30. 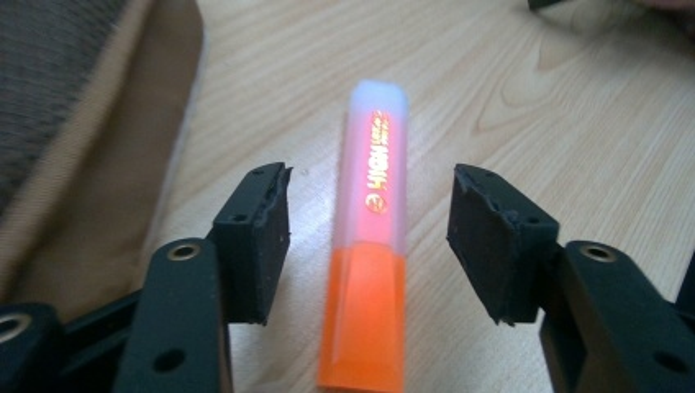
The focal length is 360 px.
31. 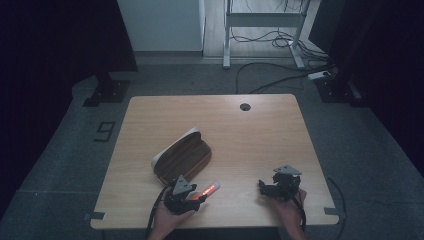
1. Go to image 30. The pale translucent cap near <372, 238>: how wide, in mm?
About 24 mm
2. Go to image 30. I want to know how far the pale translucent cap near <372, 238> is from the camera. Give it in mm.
About 118 mm
